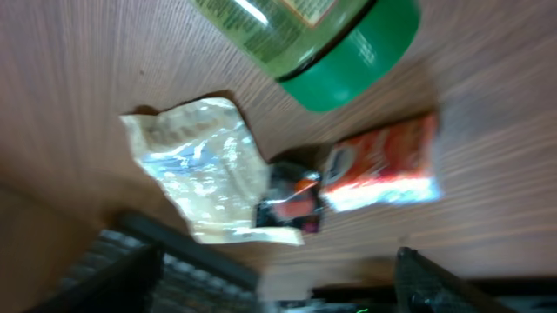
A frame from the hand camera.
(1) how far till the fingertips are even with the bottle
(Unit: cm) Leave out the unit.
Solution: 3.5
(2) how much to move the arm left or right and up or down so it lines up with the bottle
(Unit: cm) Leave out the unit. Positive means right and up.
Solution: [1.8, 6.5]
